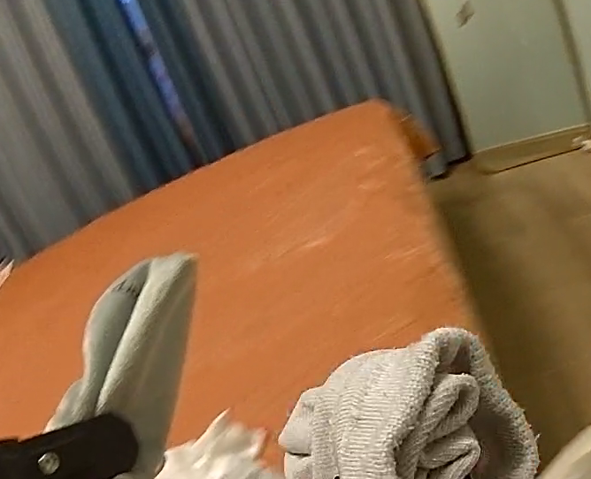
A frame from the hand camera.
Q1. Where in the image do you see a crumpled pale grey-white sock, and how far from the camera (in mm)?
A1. x=409, y=420, 95 mm

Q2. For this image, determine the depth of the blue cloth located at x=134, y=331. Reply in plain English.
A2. The blue cloth located at x=134, y=331 sits about 175 mm away.

